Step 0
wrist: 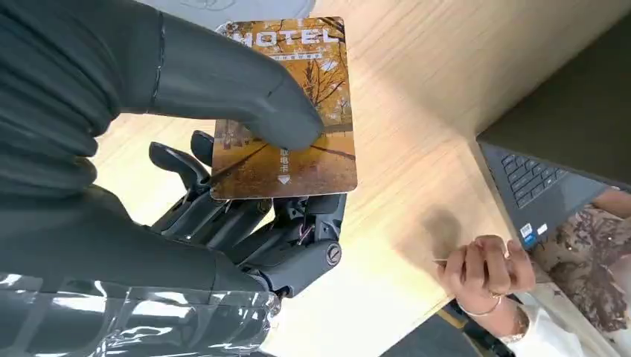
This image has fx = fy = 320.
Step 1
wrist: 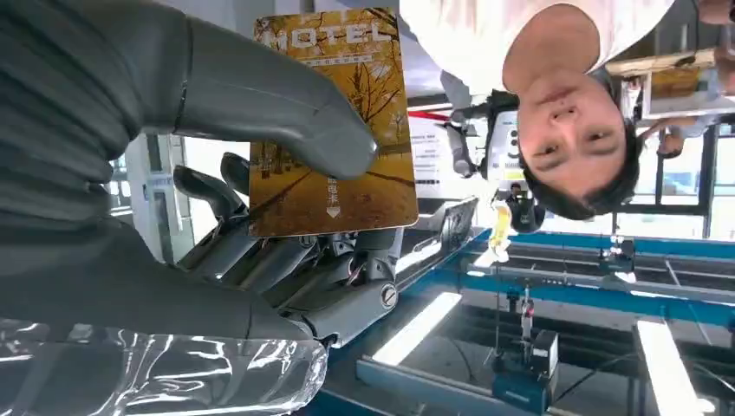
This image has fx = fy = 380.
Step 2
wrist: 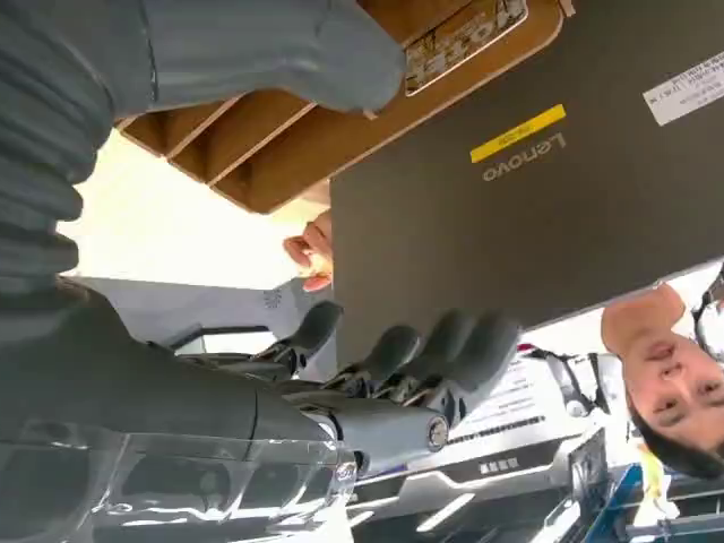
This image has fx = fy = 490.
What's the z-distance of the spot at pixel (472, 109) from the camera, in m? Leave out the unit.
0.370

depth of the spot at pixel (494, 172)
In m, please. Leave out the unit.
0.336

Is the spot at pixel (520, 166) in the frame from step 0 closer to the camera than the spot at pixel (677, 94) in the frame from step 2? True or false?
False.

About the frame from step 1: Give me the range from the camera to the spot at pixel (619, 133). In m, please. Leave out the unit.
0.529

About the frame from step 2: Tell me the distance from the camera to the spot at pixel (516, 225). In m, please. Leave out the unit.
0.310

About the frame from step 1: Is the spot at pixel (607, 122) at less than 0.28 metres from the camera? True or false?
False.

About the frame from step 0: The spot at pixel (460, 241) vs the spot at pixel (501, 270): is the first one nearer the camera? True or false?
False.

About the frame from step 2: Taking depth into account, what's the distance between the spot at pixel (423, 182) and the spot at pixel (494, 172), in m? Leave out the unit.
0.061

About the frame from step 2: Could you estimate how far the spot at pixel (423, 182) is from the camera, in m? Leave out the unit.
0.378

